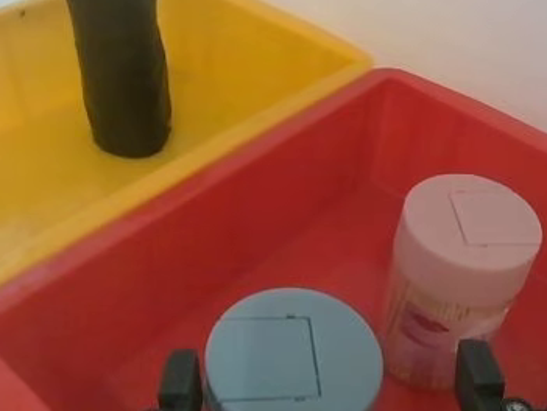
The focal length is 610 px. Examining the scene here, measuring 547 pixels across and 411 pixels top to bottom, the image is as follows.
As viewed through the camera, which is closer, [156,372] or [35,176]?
[156,372]

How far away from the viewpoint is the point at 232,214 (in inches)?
10.74

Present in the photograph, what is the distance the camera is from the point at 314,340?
168 mm

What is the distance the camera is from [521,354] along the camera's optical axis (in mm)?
273

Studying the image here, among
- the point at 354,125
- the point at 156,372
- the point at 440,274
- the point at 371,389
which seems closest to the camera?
the point at 371,389

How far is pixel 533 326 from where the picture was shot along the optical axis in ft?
0.931

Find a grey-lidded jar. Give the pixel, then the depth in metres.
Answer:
(293, 372), 0.161 metres

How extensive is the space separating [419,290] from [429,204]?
3.2 cm

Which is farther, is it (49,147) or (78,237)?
(49,147)

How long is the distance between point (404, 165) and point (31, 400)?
0.748ft

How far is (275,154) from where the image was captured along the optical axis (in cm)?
27.8

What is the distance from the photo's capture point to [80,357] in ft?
0.781

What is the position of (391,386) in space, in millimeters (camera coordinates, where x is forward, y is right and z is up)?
(259, 51, -78)

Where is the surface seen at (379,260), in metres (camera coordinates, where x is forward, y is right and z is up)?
(0.314, 0.055, -0.029)

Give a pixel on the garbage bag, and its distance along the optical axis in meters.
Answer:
[117,0], 0.302 meters

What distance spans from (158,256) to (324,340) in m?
0.101

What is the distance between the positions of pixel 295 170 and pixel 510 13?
159 mm

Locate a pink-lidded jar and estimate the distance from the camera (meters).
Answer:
(465, 259), 0.209 meters

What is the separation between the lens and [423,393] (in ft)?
0.843

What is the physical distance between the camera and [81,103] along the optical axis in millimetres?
400
